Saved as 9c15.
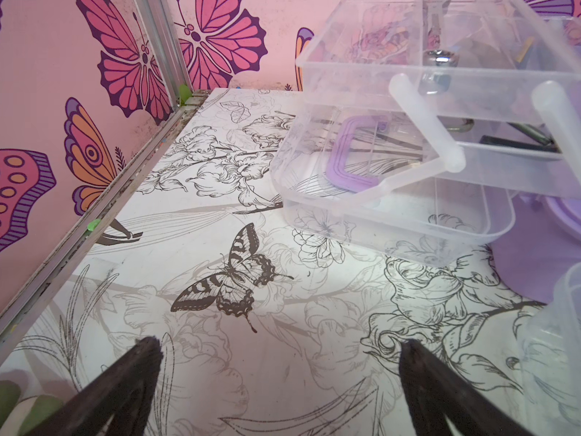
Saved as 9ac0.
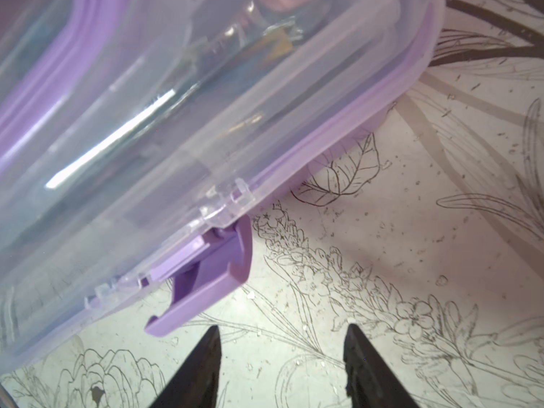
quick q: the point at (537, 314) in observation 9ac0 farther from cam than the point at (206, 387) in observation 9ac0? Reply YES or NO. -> YES
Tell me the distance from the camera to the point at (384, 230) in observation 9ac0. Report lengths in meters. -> 0.149
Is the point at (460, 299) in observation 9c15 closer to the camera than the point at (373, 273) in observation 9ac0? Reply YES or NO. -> NO
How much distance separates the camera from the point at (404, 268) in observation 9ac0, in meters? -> 0.145
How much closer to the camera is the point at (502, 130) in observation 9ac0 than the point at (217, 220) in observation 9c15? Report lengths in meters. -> 0.102
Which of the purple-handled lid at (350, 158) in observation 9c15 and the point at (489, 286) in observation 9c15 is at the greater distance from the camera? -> purple-handled lid at (350, 158) in observation 9c15
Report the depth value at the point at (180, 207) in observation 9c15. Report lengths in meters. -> 0.246
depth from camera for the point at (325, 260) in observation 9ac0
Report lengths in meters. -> 0.160
